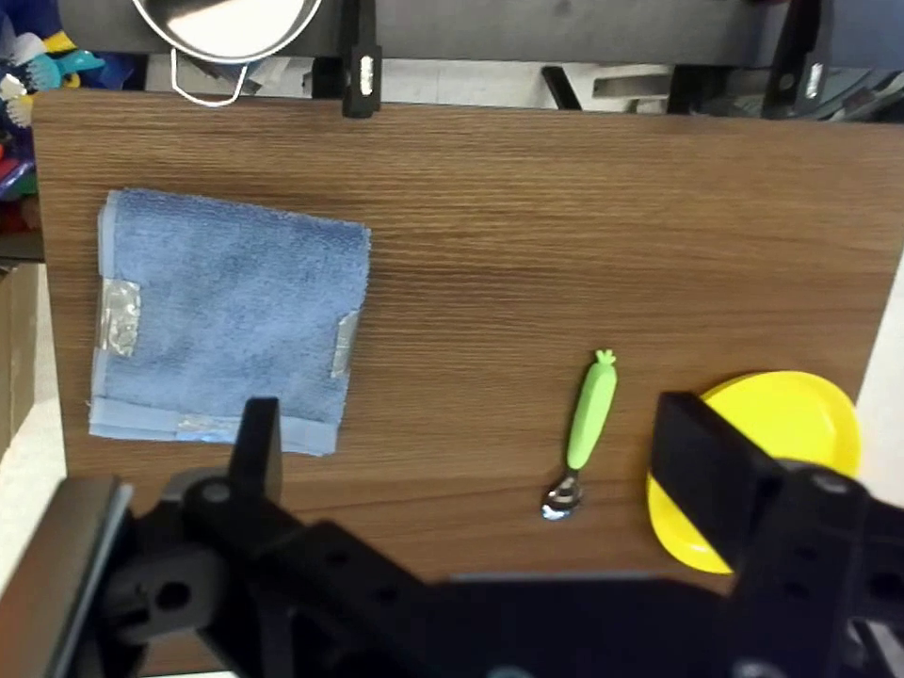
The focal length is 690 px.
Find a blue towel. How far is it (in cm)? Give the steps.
Position in the image: (229, 300)
Edge pixels: (98, 311), (356, 333)
Apparent span = √((356 − 98)² + (333 − 311)²) = 259 px
Real span ≈ 15.9 cm
Distance = focal length × real span ÷ apparent span = 690 × 15.9 ÷ 259 = 42.4 cm
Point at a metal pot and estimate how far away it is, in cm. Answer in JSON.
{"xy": [229, 58], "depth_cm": 36.9}
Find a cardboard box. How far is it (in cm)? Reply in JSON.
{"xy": [15, 358], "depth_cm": 97.2}
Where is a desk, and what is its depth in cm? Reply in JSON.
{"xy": [453, 235], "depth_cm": 46.0}
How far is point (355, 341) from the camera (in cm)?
45.0
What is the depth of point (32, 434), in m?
1.087
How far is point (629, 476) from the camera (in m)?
0.543
